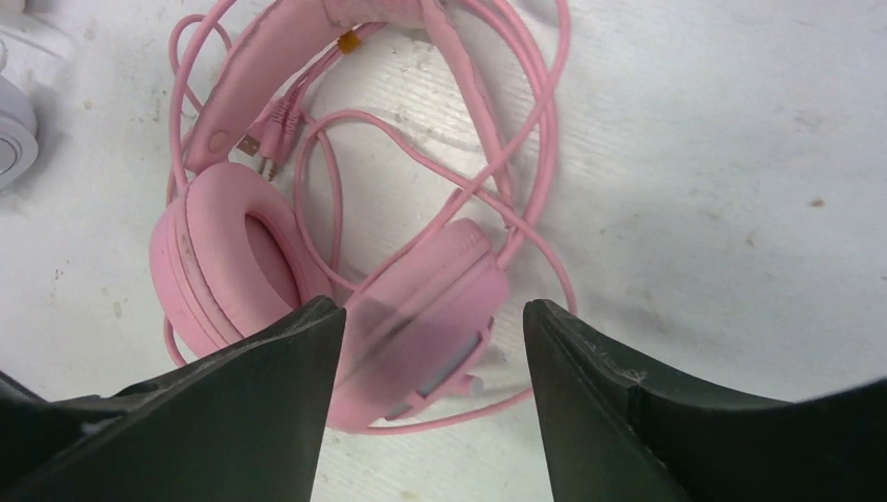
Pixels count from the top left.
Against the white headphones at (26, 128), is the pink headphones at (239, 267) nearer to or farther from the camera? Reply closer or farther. closer
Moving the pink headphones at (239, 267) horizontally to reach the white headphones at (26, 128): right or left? left
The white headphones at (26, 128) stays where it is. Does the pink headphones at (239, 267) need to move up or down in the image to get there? up
